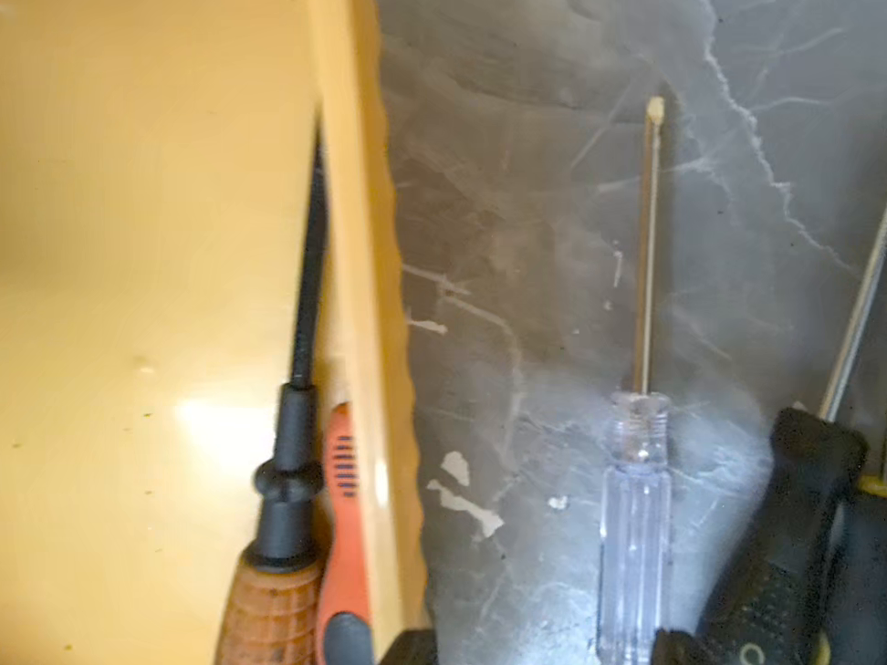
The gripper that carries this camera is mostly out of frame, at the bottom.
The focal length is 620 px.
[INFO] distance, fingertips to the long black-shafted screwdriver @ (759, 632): 6.7 cm
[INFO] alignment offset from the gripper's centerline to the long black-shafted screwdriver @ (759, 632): right by 5.1 cm, then down by 3.1 cm
